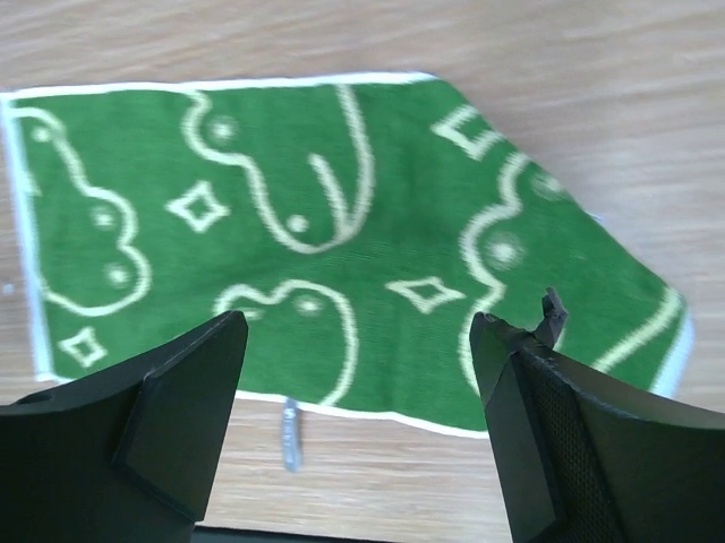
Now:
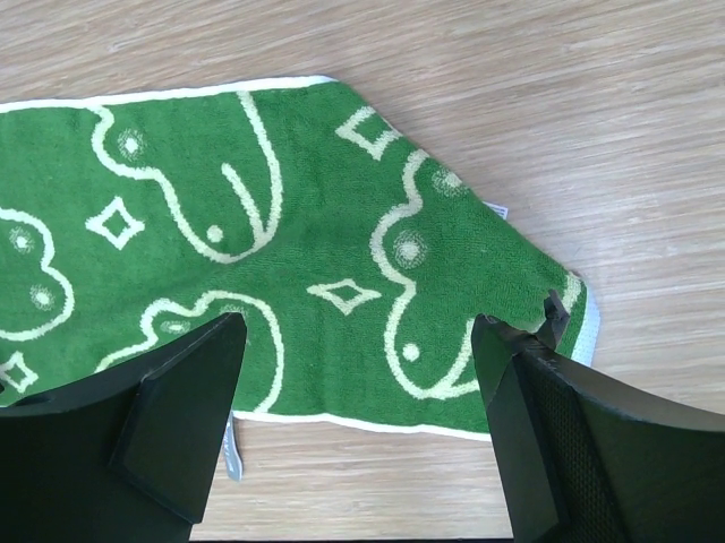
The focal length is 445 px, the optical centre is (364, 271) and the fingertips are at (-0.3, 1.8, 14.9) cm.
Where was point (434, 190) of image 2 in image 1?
[534, 194]
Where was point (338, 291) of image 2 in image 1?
[418, 289]
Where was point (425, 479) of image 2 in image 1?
[490, 486]
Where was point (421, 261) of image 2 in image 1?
[515, 264]
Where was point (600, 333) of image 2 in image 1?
[693, 351]
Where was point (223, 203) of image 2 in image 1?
[309, 193]
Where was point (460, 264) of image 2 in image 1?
[554, 269]
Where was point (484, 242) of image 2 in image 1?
[582, 249]
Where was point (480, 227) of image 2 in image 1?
[579, 234]
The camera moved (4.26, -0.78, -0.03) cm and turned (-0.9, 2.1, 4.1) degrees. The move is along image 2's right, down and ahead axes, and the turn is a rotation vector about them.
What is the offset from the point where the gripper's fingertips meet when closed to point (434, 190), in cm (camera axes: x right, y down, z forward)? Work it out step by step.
Same point in image 1: (534, 194)
Lens distortion: small
Corrected for the turn = (534, 194) rotated by (0.9, -2.1, -4.1) degrees = (510, 177)
Disparity in x = 510 - 434 = 76 px
Pixels from centre = 510 - 364 = 146 px
Depth = (focal length * move right - pixels from centre * move ahead) / disparity = (445 * 4.26 - 146 * (-0.03)) / 76 = (1895.7 - (-4.38)) / 76 = 1900.08 / 76 = 25.0 cm
Right of the camera = (x - centre x) * depth / focal length = (434 - 364) * 25.0 / 445 = 3.9 cm
Down from the camera = (y - centre y) * depth / focal length = (190 - 271) * 25.0 / 445 = -4.6 cm
Offset = (right, down, depth) - fingertips = (3.9, -4.6, 25.0) - (-0.3, 1.8, 14.9) = (4.2, -6.4, 10.1) cm
If I closed now, would that point be between the fingertips? no
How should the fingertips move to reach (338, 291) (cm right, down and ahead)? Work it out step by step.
Same point in image 1: (418, 289)
Lens distortion: small
Corrected for the turn = (418, 289) rotated by (0.9, -2.1, -4.1) degrees = (402, 279)
Disparity in x = 402 - 338 = 64 px
Pixels from centre = 402 - 364 = 38 px
Depth = (focal length * move right - pixels from centre * move ahead) / disparity = (445 * 4.26 - 38 * (-0.03)) / 64 = (1895.7 - (-1.14)) / 64 = 1896.84 / 64 = 29.6 cm
Right of the camera = (x - centre x) * depth / focal length = (338 - 364) * 29.6 / 445 = -1.7 cm
Down from the camera = (y - centre y) * depth / focal length = (291 - 271) * 29.6 / 445 = 1.3 cm
Offset = (right, down, depth) - fingertips = (-1.7, 1.3, 29.6) - (-0.3, 1.8, 14.9) = (-1.4, -0.5, 14.7) cm
If I closed now, would that point be between the fingertips? no
